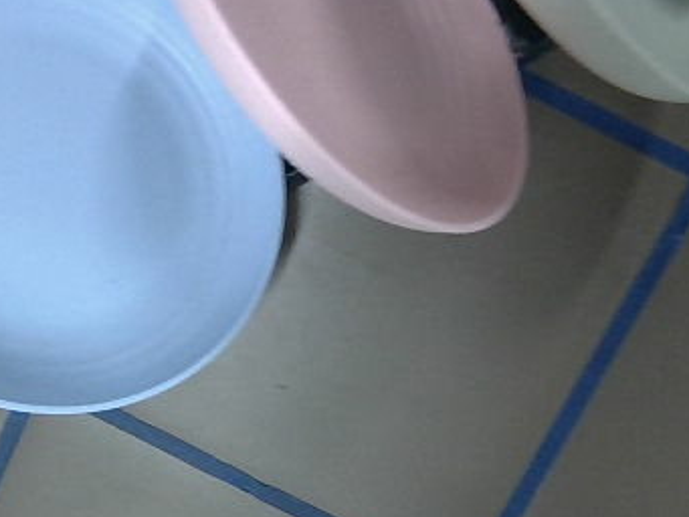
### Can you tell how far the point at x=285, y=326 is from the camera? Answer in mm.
Roughly 459 mm.

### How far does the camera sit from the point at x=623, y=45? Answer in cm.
Roughly 28.9 cm.

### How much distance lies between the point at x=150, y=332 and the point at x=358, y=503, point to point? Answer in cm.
Roughly 14.1 cm.

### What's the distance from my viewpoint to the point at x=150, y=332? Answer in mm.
Roughly 422 mm.

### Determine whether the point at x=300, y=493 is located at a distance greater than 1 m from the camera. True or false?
False.

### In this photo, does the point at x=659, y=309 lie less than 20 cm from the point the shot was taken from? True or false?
False.

